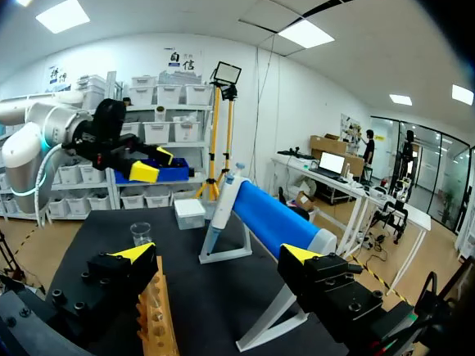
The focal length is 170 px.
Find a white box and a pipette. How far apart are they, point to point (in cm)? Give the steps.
White box: at (188, 212), depth: about 63.4 cm
Pipette: at (220, 215), depth: about 36.2 cm
Gap in the image plane: about 12.2 cm
Depth gap = 63.4 - 36.2 = 27.2 cm
Total distance = sqrt(gap in the image plane^2 + depth gap^2) = sqrt(12.2^2 + 27.2^2) = 29.8 cm
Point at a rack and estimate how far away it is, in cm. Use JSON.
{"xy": [157, 323], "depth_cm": 20.1}
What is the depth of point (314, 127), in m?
2.94
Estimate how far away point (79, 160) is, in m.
1.76
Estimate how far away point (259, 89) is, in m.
2.38
